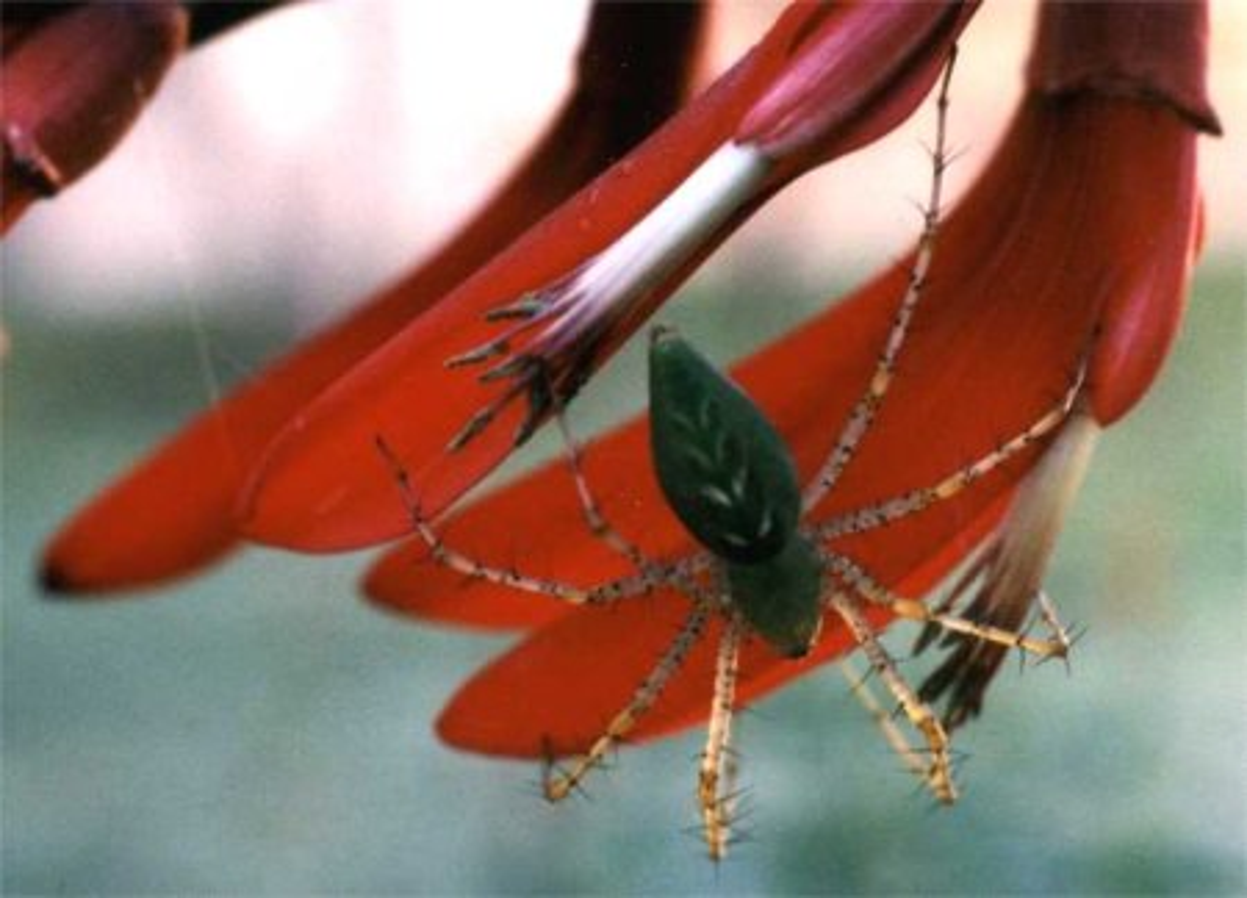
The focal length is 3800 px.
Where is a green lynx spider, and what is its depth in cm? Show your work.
Location: (766, 550)
Endpoints: (550, 799), (943, 84)
Apparent size = √((943 - 550)² + (799 - 84)²) = 816 px
True size ≈ 4.0 cm
Depth = focal length × true size / apparent size = 3800 × 4.0 / 816 = 18.6 cm
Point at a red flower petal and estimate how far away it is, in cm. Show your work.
Location: (818, 370)
Endpoints: (453, 741), (1190, 142)
Apparent size = √((1190 - 453)² + (741 - 142)²) = 950 px
True size ≈ 4.8 cm
Depth = focal length × true size / apparent size = 3800 × 4.8 / 950 = 19.2 cm
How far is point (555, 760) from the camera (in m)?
0.199
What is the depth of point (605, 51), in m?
0.195
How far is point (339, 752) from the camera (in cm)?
21.3
